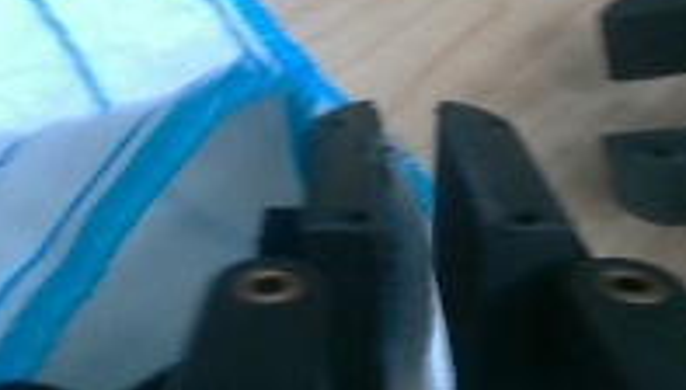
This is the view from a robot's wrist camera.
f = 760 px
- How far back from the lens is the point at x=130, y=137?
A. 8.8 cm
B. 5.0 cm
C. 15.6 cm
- C. 15.6 cm
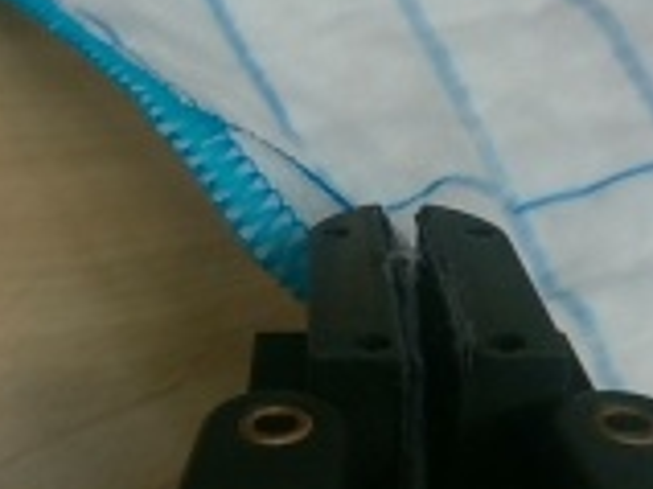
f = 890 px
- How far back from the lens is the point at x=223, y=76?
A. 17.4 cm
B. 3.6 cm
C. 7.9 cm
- A. 17.4 cm
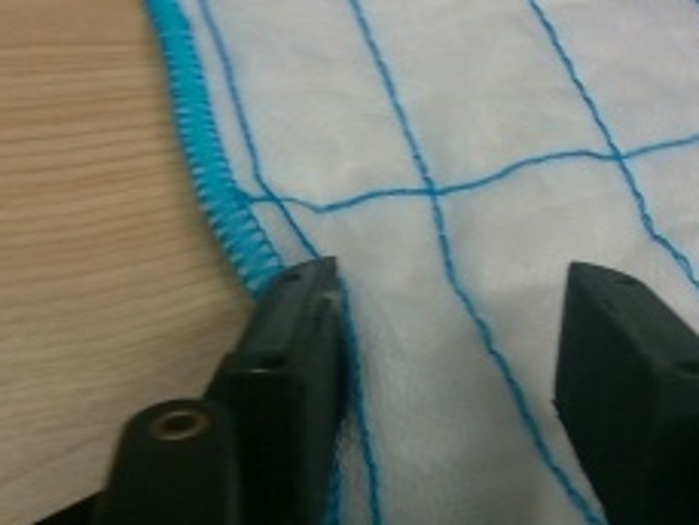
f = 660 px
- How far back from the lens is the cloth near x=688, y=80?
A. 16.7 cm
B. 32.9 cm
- A. 16.7 cm
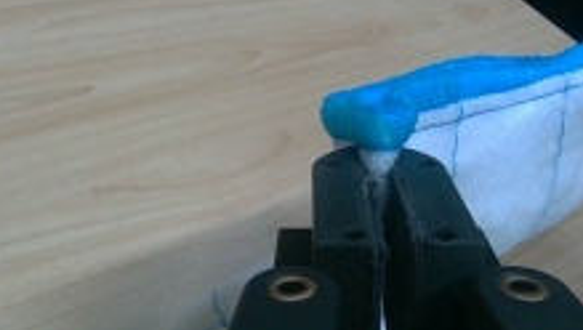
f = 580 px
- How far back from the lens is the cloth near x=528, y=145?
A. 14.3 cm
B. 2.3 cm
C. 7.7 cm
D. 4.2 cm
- A. 14.3 cm
